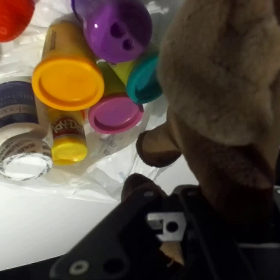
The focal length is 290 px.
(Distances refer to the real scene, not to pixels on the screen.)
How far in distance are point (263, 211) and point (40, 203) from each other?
1.442 feet

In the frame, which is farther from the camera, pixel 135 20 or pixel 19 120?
pixel 19 120

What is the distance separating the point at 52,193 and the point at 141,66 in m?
0.152

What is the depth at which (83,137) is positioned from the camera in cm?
28.9

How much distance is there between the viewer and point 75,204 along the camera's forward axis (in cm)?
52.5

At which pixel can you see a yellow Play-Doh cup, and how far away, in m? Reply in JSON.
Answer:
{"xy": [69, 142], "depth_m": 0.276}

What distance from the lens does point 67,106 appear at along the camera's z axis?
9.13 inches

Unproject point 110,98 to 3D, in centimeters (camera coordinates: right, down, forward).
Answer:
(-2.4, -3.4, 24.3)

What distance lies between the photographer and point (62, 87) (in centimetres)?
22.0

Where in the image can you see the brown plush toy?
(223, 78)

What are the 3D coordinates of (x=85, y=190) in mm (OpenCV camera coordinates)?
(-56, 51, 301)

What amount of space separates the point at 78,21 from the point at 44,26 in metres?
0.026

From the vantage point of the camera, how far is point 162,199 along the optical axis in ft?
0.395

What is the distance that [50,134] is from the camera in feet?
0.812

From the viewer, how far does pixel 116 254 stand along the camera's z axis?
90 millimetres

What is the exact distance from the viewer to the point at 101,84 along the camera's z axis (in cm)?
21.9

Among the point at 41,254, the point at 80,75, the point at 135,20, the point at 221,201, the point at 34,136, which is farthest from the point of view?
the point at 41,254

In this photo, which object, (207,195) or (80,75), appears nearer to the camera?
(207,195)

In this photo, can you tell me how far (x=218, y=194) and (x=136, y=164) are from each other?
0.723ft
